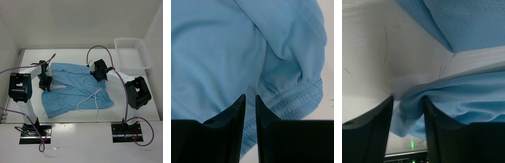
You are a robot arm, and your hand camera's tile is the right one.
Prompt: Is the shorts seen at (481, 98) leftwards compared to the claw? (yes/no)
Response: No.

